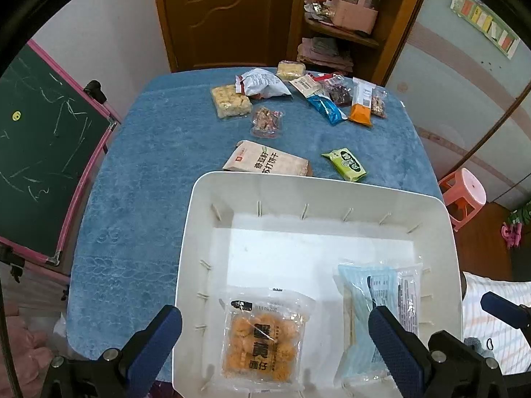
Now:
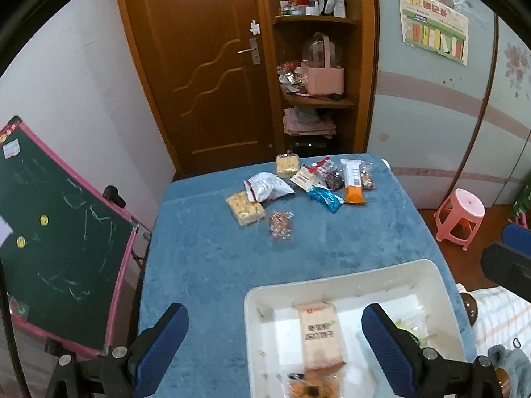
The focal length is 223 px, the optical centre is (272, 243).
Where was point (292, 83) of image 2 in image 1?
[317, 12]
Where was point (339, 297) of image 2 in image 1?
[320, 215]
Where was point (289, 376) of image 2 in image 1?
[233, 303]
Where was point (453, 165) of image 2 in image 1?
[465, 145]
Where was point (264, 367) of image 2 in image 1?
[205, 285]
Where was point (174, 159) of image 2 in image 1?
[173, 69]
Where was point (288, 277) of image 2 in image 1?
hidden
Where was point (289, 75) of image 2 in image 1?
[317, 5]
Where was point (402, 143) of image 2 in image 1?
[420, 101]
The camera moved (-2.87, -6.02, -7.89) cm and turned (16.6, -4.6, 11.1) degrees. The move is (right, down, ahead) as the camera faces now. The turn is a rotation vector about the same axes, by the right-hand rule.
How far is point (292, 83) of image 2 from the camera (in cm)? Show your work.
Match in image 1: (317, 12)
Lens distortion: too large to triangulate
Depth ≈ 100.3 cm
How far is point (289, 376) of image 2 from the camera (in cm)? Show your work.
Match in image 1: (233, 303)
Lens distortion: too large to triangulate
Depth ≈ 28.5 cm
